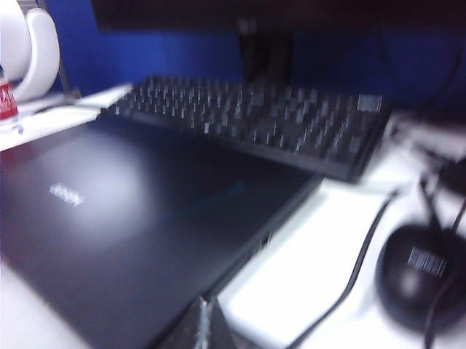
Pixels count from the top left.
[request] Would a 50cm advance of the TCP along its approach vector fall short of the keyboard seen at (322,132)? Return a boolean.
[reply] false
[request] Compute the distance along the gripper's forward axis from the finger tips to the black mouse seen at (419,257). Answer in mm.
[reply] 91mm.
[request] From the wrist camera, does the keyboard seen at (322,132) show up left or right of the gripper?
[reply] Pretty sure it's right.
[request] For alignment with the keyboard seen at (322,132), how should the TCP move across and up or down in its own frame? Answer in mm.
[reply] To line the gripper up with the keyboard seen at (322,132) in its own frame, it should move 107mm to the right and 87mm down.
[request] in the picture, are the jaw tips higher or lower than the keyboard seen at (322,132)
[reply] The jaw tips are lower in the picture.
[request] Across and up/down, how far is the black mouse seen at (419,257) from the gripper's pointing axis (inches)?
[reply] The alignment correction needed for the black mouse seen at (419,257) in the gripper frame is 4.8in to the right and 2.9in down.
